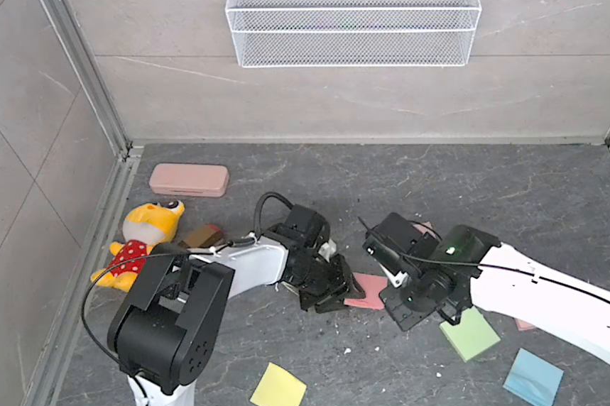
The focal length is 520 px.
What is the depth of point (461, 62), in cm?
97.0
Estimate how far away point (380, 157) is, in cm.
121.2
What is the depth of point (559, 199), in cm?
113.8
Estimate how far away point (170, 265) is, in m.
0.548
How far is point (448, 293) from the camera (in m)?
0.568
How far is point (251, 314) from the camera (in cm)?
95.4
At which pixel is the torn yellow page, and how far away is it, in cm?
(278, 391), 86.7 cm
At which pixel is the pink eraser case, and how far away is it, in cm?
(207, 180), 112.6 cm
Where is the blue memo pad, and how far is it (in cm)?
(537, 381), 86.6 cm
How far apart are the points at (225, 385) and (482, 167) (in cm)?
71.9
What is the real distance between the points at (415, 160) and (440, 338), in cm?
43.3
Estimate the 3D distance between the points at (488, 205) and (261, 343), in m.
0.556
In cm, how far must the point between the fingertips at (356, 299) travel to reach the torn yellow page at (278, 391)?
21.0
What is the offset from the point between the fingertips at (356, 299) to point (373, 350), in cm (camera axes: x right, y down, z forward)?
2.9, 7.9, -4.8
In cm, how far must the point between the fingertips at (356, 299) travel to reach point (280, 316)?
14.5
